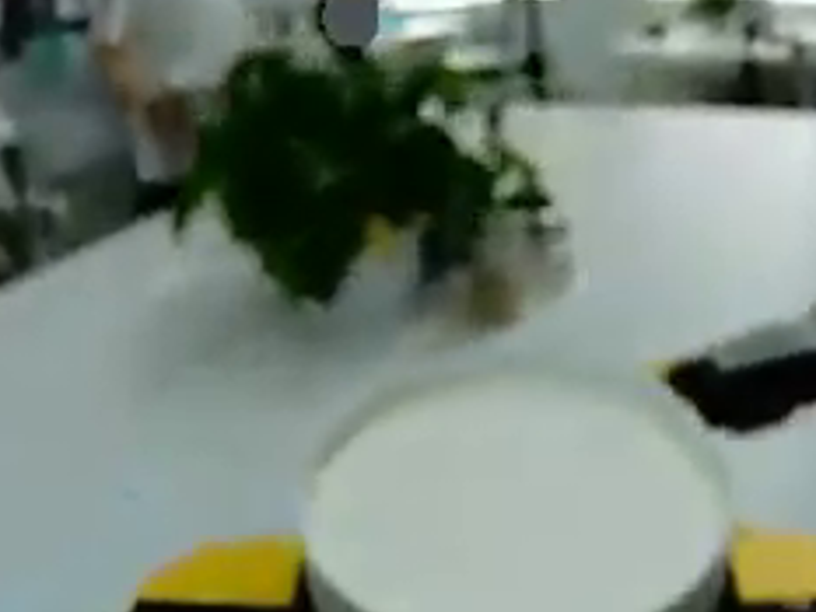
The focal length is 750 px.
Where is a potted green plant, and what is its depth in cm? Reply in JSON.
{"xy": [334, 155], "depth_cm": 69.7}
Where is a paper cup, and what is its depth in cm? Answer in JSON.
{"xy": [513, 529], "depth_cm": 7.9}
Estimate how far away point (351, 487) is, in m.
0.09
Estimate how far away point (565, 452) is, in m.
0.09
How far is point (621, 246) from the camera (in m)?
1.02
